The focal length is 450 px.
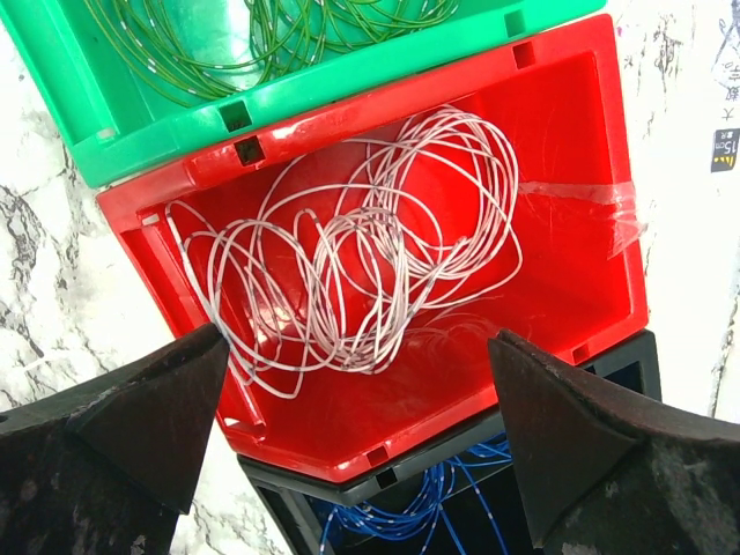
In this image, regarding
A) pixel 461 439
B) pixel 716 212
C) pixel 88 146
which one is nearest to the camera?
pixel 88 146

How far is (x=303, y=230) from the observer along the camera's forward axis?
212 mm

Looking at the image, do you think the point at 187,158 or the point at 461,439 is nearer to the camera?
the point at 187,158

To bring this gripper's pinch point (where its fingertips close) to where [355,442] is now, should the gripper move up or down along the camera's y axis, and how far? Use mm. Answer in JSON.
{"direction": "down", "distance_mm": 40}

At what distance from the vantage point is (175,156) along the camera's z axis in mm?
126

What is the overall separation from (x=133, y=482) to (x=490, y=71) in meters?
0.14

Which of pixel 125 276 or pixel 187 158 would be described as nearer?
pixel 187 158

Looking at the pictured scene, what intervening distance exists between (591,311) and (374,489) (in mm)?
114

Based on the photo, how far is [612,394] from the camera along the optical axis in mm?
87

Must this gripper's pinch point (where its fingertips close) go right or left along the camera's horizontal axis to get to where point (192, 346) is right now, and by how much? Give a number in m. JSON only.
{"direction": "left", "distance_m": 0.045}

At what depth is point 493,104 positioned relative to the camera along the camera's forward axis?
0.20 meters

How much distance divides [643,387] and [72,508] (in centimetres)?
20.3

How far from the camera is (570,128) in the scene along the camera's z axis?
0.17 meters

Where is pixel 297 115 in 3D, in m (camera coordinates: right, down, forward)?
(-0.021, -0.047, 0.128)

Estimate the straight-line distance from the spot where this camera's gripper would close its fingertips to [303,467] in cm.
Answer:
5.9

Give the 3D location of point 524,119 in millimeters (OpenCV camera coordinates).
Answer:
(62, -67, 186)

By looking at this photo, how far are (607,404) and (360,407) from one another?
0.384ft

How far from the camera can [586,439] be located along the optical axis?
0.08 metres

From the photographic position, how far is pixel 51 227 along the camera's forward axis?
0.18 meters

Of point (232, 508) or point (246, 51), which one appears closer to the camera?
point (246, 51)

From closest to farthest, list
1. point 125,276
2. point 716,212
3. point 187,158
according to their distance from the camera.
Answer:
1. point 187,158
2. point 125,276
3. point 716,212

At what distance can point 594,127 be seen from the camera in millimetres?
157

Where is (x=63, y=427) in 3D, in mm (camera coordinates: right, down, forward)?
(-51, 24, 74)

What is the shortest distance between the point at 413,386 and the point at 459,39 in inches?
4.98

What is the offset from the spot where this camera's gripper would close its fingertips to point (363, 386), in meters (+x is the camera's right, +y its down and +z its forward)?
(0.002, 0.026, 0.047)

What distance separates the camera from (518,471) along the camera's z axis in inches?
4.75

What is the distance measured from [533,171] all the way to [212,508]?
0.759 ft
